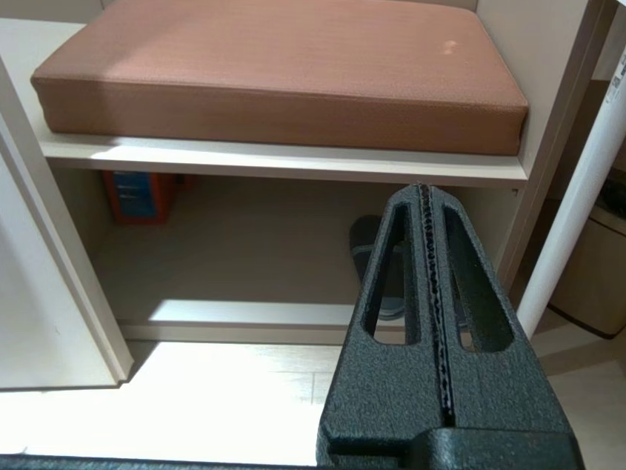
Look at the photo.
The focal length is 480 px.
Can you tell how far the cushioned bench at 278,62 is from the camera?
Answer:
about 69.3 centimetres
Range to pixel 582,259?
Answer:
about 84.7 centimetres
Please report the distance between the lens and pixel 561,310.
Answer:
about 95.3 centimetres
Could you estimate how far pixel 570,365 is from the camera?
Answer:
about 87.4 centimetres
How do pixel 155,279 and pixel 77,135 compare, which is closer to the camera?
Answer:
pixel 77,135
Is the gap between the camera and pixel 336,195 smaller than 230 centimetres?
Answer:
yes
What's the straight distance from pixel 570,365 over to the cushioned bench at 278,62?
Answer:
about 76.6 centimetres
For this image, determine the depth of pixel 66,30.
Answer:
about 97.1 centimetres
